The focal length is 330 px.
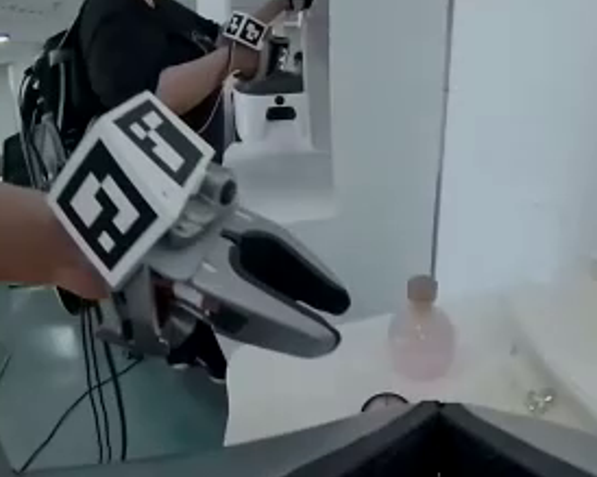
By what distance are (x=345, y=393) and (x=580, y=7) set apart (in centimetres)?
50.6

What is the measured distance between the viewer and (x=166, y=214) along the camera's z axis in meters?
0.173

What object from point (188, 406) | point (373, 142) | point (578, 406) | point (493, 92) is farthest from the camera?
point (188, 406)

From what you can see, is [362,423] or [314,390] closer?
[362,423]

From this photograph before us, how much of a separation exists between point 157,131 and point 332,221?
0.577 metres

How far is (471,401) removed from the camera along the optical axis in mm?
271

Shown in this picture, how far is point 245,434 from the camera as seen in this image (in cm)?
30.8

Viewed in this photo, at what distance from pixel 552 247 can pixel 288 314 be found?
388 mm

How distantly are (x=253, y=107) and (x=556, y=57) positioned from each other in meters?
1.762

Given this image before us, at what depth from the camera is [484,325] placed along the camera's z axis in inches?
14.04

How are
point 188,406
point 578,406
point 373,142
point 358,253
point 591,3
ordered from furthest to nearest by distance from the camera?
point 188,406, point 358,253, point 373,142, point 591,3, point 578,406

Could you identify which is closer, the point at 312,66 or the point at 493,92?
the point at 493,92

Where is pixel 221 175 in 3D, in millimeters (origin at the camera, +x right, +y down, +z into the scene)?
(-52, -41, 231)

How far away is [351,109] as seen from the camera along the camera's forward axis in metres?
0.652

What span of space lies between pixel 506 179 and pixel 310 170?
0.713 m

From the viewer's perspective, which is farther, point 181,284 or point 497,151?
point 497,151

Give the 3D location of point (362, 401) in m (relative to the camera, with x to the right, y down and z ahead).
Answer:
(0.055, 0.164, 0.308)

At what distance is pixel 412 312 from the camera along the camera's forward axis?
0.310 meters

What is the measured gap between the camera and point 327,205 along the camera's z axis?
0.795 meters

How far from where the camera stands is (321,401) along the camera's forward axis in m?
0.320

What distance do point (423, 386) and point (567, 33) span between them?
1.469 feet

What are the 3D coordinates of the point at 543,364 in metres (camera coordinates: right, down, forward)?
(0.201, 0.114, 0.216)

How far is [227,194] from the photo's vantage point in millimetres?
239
